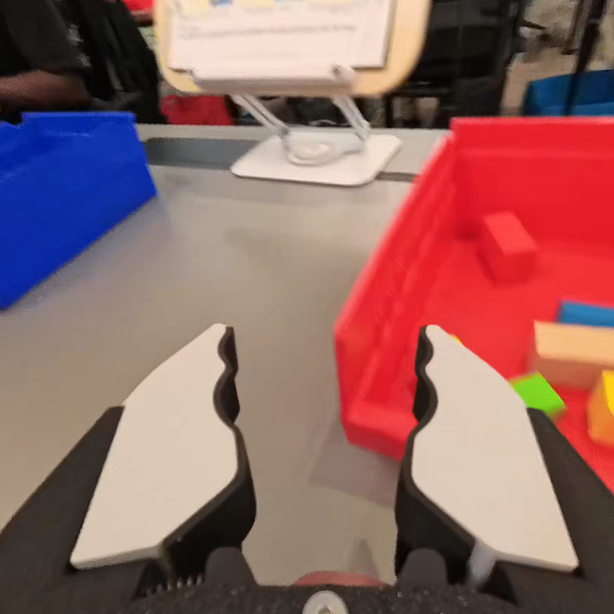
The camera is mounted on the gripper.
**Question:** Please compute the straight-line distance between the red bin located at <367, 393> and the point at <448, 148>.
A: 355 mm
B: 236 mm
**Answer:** B

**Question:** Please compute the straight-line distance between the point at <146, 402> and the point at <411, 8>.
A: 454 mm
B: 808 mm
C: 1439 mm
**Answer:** A

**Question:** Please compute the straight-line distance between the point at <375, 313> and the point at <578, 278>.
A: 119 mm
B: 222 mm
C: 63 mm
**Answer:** B

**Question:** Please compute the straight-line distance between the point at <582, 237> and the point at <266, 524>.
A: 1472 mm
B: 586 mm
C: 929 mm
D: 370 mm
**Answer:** D

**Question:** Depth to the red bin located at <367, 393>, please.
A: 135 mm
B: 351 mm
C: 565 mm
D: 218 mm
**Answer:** D

